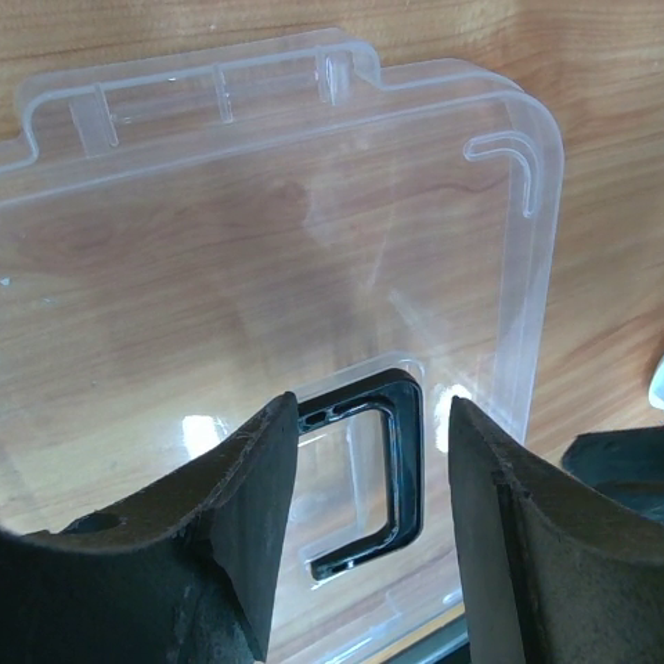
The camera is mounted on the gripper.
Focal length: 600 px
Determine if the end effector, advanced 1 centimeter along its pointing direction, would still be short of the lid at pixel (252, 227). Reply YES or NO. YES.
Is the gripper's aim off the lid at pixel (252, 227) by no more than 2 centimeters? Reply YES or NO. NO.
